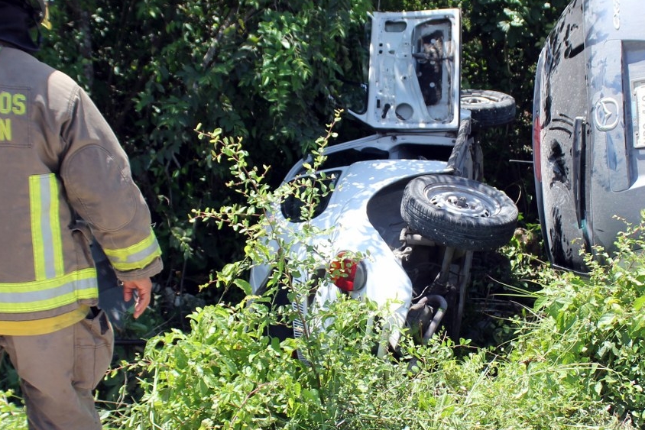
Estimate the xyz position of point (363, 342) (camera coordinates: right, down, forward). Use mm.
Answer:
(185, 572, 3595)

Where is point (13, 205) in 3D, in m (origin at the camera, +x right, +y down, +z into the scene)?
(-0.95, -0.03, 2.59)

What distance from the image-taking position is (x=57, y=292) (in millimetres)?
2624

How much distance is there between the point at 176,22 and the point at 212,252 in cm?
153

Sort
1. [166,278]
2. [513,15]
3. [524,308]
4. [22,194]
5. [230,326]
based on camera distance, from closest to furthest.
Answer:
[22,194], [230,326], [524,308], [166,278], [513,15]

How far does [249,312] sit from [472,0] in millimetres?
4420

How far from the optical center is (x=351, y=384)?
3.46 metres

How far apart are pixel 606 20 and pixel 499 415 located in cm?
229

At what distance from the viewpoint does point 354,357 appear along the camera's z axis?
354 cm

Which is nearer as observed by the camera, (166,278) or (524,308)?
(524,308)

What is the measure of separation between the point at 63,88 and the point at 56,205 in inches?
14.7

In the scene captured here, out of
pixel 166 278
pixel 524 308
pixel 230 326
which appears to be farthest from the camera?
pixel 166 278

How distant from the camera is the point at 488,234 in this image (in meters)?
4.20

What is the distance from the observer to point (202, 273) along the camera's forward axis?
5716 millimetres

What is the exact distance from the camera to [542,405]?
355 centimetres

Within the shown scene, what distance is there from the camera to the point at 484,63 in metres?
7.07

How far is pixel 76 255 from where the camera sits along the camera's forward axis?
2.70 metres

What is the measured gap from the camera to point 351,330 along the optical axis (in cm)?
364

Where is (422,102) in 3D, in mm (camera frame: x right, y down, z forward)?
(695, -777, 5581)

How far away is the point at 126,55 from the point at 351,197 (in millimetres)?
1941

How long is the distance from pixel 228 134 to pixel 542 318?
232 centimetres

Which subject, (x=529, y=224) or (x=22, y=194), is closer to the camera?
(x=22, y=194)

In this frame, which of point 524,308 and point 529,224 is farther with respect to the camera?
point 529,224
